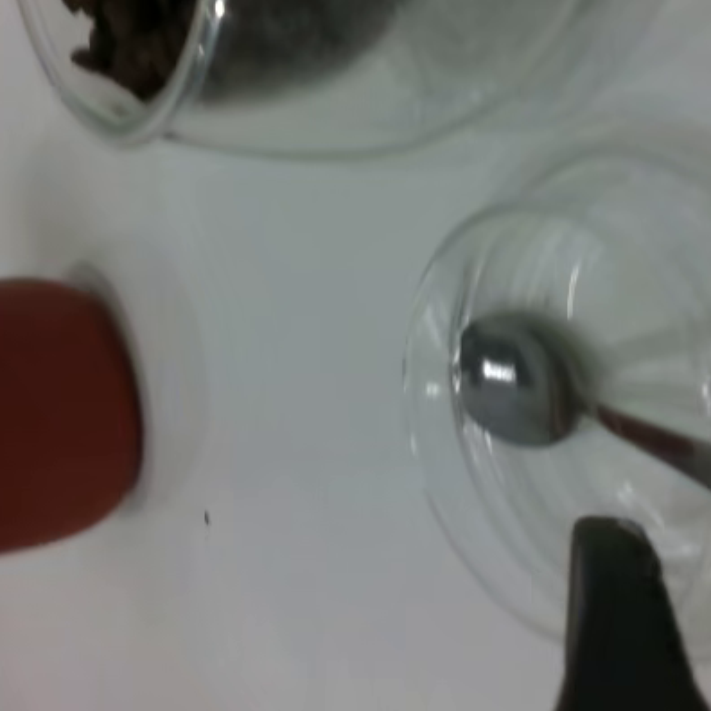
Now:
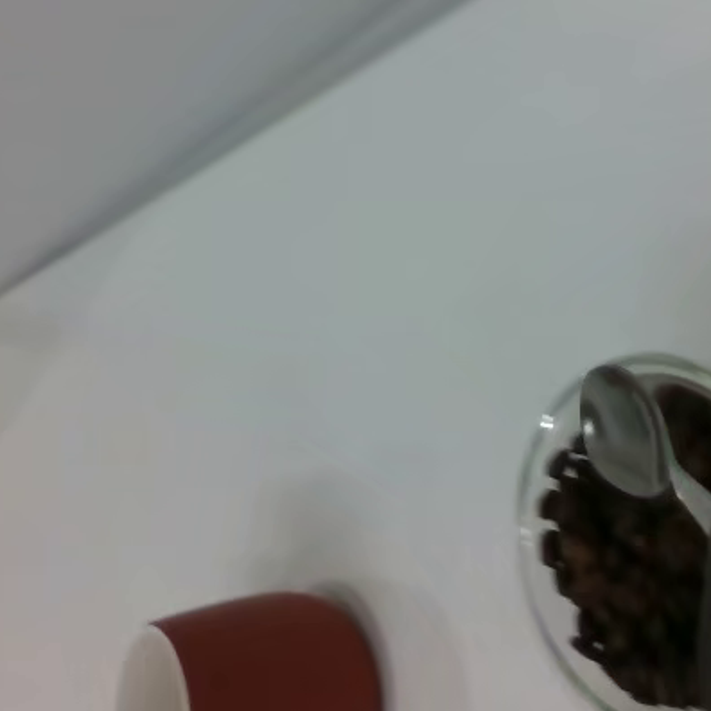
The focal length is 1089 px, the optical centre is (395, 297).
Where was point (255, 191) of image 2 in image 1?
out of view
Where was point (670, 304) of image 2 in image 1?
out of view
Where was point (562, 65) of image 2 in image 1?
out of view
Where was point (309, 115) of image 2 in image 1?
out of view
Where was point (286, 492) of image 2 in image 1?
[19, 186]
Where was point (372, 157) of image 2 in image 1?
out of view
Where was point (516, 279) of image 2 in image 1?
out of view
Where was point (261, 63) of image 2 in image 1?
out of view
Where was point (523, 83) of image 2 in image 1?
out of view
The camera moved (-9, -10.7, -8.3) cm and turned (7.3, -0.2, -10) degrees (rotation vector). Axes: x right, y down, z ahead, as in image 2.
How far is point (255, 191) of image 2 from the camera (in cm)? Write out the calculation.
Match in image 1: out of view, so can't triangulate
Depth ≈ 57.4 cm
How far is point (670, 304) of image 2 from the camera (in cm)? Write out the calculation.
Match in image 1: out of view, so can't triangulate
Depth ≈ 34.4 cm
